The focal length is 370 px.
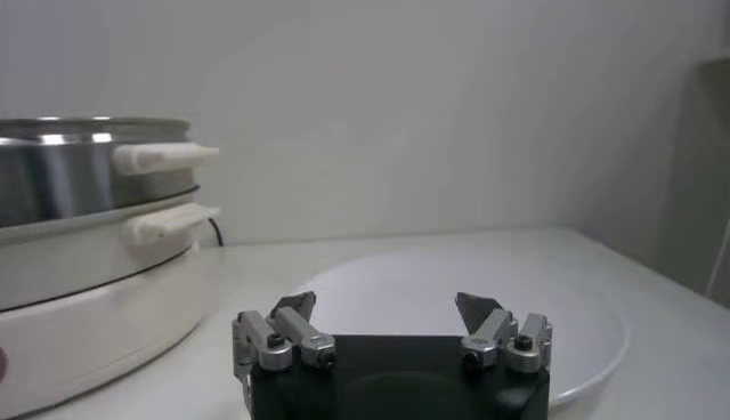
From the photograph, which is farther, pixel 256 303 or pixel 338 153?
pixel 338 153

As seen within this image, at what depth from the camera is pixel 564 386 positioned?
9.21 inches

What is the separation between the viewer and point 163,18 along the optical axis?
2.155 ft

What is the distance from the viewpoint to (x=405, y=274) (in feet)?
1.58

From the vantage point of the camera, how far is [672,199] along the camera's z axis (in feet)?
2.28

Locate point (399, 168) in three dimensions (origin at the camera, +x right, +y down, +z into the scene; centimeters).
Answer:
(5.7, -8.1, 69.8)

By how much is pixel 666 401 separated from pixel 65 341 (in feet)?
1.45

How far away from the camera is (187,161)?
0.34 m

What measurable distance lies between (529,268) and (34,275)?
477 millimetres

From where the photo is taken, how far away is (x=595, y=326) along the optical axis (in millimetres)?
308

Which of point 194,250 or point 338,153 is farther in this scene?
point 338,153

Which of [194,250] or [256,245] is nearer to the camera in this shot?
[194,250]

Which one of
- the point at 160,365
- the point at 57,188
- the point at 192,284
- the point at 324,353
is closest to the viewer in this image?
the point at 324,353

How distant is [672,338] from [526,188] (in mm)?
401

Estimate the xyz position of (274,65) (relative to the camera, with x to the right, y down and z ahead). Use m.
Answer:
(-0.170, -0.261, 0.666)

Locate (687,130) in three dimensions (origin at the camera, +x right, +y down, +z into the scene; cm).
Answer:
(57.3, -14.6, 66.6)

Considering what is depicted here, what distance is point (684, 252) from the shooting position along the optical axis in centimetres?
71.5

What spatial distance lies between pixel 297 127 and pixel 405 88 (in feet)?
0.69

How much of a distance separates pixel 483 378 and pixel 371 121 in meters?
0.59

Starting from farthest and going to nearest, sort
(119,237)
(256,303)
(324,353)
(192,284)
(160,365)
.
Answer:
(256,303) → (192,284) → (160,365) → (119,237) → (324,353)

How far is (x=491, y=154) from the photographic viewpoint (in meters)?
0.69

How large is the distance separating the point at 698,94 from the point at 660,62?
9.1 cm

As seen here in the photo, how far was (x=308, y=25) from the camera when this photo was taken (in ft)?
2.13
